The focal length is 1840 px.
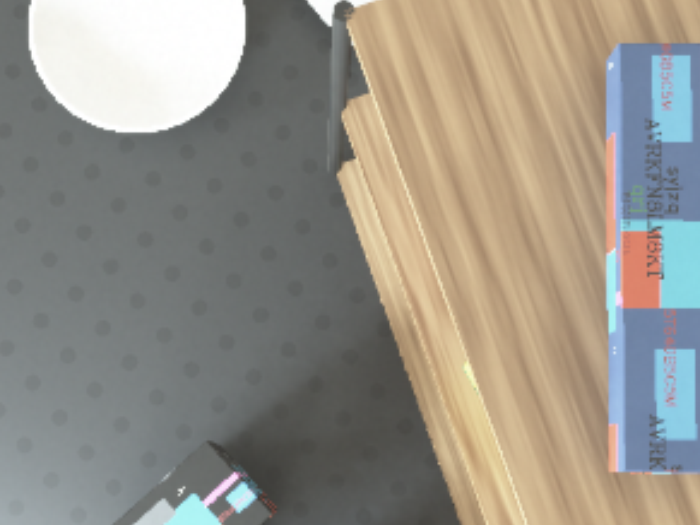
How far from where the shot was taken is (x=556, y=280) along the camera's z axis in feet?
2.755

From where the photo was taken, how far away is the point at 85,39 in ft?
4.202

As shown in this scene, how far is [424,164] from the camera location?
84.5 centimetres

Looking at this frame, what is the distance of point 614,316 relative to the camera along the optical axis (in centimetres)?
81.9

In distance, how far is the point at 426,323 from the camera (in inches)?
41.21

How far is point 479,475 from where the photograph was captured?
3.403 ft
